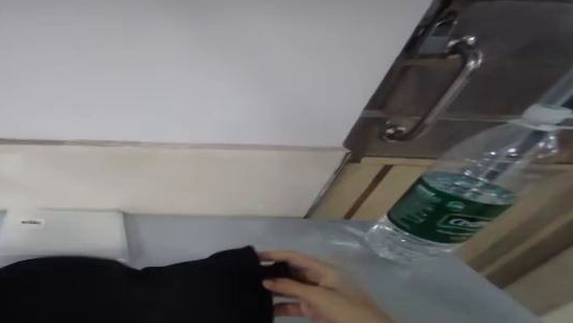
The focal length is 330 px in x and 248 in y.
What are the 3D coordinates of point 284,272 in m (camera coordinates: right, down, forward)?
(0.000, 0.164, 0.414)

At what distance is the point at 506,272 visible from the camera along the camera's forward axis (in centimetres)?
143.1

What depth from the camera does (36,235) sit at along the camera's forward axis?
0.41 m

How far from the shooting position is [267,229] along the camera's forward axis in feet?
2.18

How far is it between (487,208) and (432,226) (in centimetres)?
6.6

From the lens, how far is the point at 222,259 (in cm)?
40.1

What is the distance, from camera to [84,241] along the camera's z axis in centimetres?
43.6

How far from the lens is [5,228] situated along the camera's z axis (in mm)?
402

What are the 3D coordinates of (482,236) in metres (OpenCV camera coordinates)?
(0.484, 0.284, 1.281)

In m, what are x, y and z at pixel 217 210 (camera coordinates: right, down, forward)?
(-0.117, 0.122, 0.657)

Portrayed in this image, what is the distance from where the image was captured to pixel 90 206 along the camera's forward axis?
20.71 inches

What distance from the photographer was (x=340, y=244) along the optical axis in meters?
0.69

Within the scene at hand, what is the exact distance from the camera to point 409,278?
709mm
